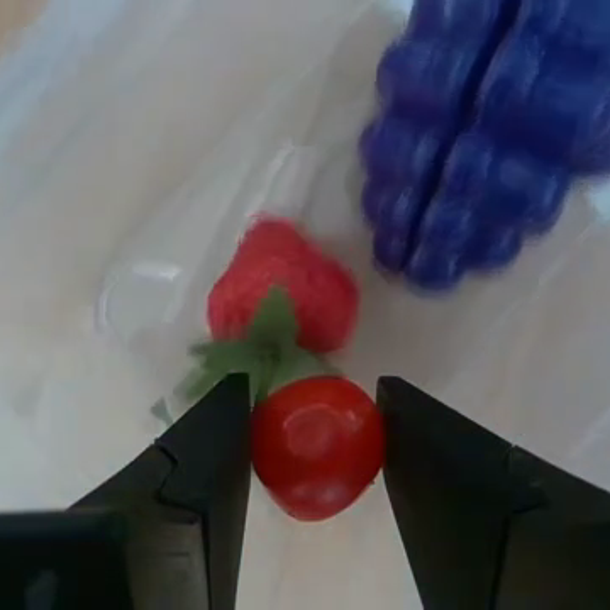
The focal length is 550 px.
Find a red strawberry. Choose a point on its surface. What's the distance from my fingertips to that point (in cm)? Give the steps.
Where the fingertips would meet: pixel (322, 405), depth ≈ 11.0 cm
Red strawberry: pixel (280, 261), depth ≈ 10.9 cm
Forward = object depth - fingertip depth = 10.9 - 11.0 = -0.1 cm
Right of the fingertips ≈ -0.8 cm
Down from the fingertips ≈ -2.9 cm
Total distance = √(forward² + right² + down²) = √((-0.1)² + (-0.8)² + (-2.9)²) = 3.0 cm
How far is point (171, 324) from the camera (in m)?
0.14
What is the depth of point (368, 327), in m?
0.14
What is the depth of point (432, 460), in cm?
7.9
